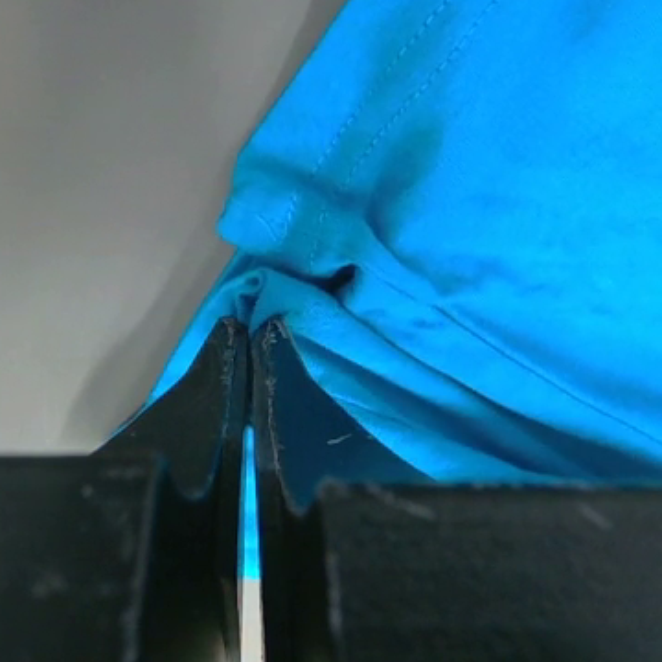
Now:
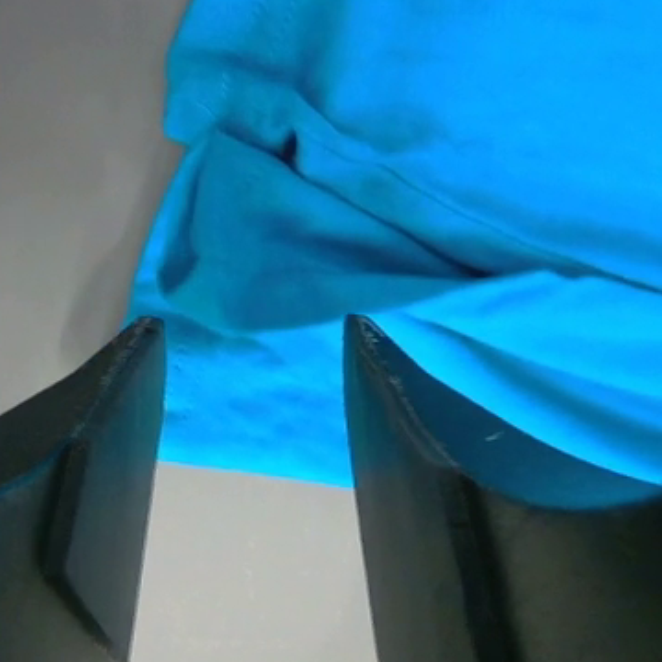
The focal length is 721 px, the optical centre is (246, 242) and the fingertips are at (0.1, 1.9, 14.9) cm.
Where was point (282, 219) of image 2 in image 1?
[319, 348]
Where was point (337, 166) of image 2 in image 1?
[388, 304]
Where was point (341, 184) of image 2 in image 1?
[387, 324]
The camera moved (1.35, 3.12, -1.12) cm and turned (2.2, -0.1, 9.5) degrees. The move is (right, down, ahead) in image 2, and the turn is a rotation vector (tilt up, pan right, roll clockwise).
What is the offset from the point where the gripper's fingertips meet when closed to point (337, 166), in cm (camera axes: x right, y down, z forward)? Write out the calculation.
Same point in image 1: (388, 304)
Lens distortion: small
Corrected for the turn = (388, 304) rotated by (-2.2, 0.1, -9.5) degrees = (400, 307)
Parallax in y = 307 − 166 = 141 px
Pixels from centre = 307 − 242 = 65 px
Depth = (focal length × move down − pixels from centre × move ahead) / parallax = (721 × 3.12 − 65 × (-1.12)) / 141 = (2249.52 − (-72.8)) / 141 = 2322.32 / 141 = 16.5 cm
Right of the camera = (x − centre x) × depth / focal length = (337 − 246) × 16.5 / 721 = 2.1 cm
Down from the camera = (y − centre y) × depth / focal length = (166 − 242) × 16.5 / 721 = -1.7 cm
From the fingertips = (right, down, depth) − fingertips = (2.1, -1.7, 16.5) − (0.1, 1.9, 14.9) = (2.0, -3.6, 1.6) cm
Between the fingers? no
